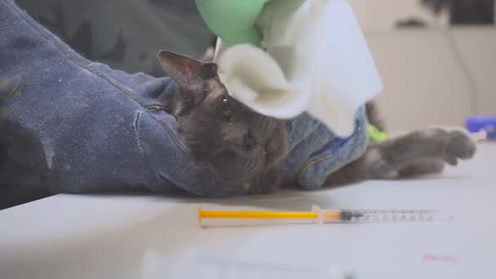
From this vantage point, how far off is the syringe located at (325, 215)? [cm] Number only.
43.1

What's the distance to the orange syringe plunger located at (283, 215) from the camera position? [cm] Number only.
43.3

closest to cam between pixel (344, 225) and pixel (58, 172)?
pixel (344, 225)

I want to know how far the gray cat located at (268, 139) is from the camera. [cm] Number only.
45.6

